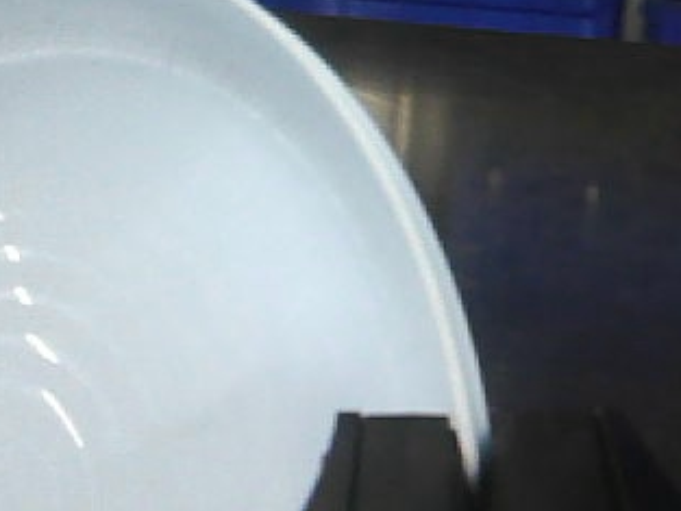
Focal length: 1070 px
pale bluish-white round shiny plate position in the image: (x=42, y=366)
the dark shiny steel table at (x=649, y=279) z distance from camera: 430mm
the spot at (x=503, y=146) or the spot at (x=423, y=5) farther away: the spot at (x=423, y=5)
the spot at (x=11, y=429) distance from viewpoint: 179mm
